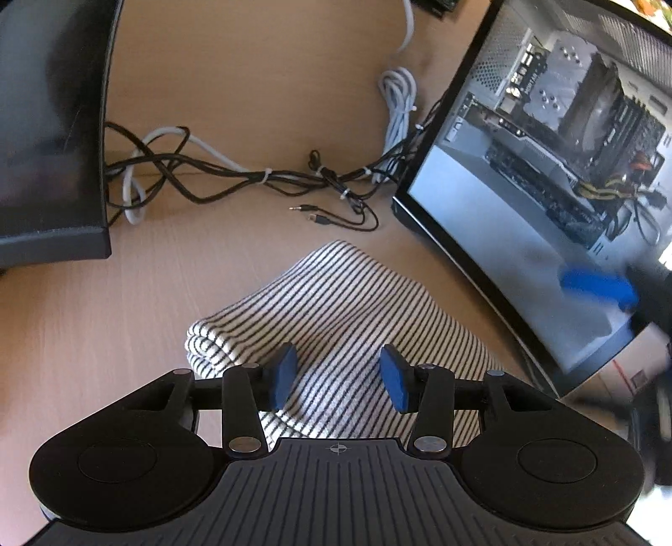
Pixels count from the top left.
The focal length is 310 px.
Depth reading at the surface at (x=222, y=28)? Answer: From the lens, the surface at (x=222, y=28) is about 8.9in away.
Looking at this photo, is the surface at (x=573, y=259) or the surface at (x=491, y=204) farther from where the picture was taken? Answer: Of the surface at (x=573, y=259) and the surface at (x=491, y=204), the more remote from the camera is the surface at (x=491, y=204).
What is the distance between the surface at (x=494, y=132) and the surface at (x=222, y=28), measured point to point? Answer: From the surface at (x=494, y=132) to the surface at (x=222, y=28) it is 12.6in.
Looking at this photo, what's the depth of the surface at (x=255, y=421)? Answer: The depth of the surface at (x=255, y=421) is 2.7in.
